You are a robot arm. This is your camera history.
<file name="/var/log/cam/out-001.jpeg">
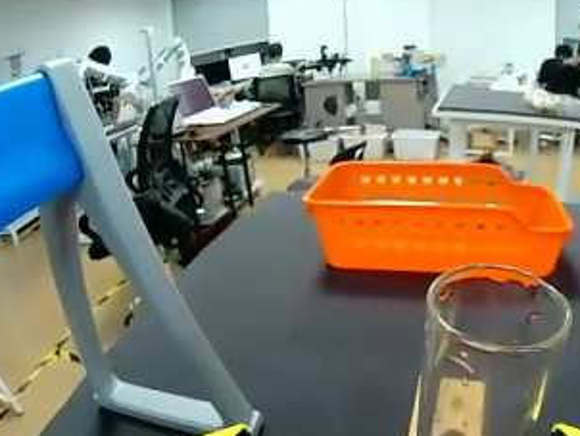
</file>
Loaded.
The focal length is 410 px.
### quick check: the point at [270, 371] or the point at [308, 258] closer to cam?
the point at [270, 371]

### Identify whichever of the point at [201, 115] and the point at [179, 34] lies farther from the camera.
the point at [179, 34]

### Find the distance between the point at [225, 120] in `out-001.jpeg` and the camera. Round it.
78 inches

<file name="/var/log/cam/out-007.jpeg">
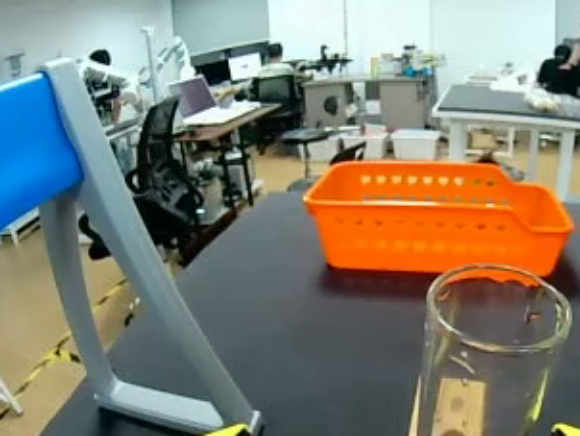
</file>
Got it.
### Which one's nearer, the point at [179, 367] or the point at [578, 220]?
the point at [179, 367]

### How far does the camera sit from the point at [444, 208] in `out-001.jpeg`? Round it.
15 inches

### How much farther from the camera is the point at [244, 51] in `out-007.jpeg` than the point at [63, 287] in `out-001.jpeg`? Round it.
211 inches

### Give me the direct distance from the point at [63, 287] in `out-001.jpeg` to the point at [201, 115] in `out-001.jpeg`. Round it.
81 inches

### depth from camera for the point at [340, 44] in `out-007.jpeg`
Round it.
198 inches

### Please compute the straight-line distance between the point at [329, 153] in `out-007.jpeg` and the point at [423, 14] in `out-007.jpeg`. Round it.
91 inches

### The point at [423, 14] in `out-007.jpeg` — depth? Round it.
173 inches

